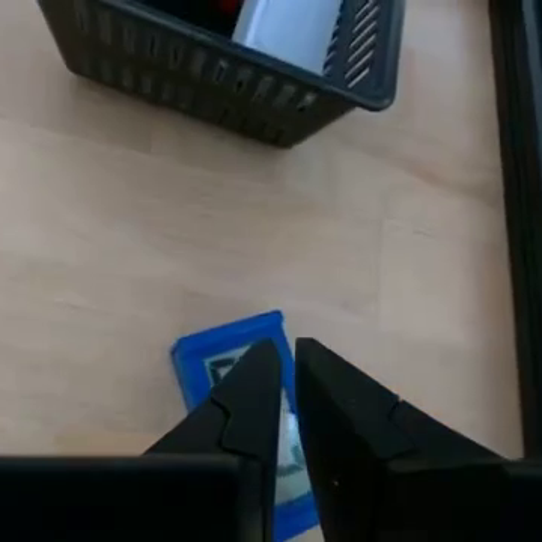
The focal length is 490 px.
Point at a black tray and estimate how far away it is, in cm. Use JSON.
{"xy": [204, 68], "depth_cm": 16.2}
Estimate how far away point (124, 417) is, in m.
0.154
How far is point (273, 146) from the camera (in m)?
0.203
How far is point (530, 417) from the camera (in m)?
0.201
